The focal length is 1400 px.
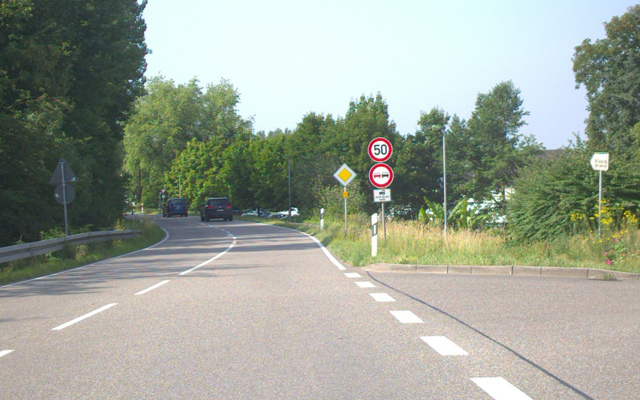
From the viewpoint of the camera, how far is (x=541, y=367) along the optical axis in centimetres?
1108

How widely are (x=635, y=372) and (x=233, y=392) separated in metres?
3.01

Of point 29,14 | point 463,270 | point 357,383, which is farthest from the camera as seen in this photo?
point 29,14

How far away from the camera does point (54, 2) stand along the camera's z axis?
6986 cm

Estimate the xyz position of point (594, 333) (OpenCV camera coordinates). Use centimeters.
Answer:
(264, 127, 1347)

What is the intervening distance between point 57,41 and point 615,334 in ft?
180

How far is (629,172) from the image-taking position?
3719 centimetres

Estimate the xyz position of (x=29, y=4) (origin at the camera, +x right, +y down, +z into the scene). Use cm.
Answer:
(-1351, -903, 6475)

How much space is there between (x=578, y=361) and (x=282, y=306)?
6.84 meters

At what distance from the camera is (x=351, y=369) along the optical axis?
36.6 ft

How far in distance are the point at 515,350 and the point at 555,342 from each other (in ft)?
2.15

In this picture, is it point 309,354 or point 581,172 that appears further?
point 581,172

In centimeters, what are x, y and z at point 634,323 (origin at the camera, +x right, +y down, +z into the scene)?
(323, 126, 1440)

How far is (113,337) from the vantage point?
47.4 feet

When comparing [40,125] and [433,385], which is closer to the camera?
[433,385]

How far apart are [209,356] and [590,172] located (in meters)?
26.5

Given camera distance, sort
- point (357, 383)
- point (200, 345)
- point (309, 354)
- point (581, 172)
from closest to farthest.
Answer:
point (357, 383), point (309, 354), point (200, 345), point (581, 172)

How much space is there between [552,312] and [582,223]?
72.1 feet

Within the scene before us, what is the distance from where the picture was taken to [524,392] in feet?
32.0

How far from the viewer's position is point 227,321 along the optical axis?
15927 millimetres

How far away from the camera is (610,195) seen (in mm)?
36927

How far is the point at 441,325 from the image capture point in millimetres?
14652

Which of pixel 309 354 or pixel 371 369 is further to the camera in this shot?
pixel 309 354
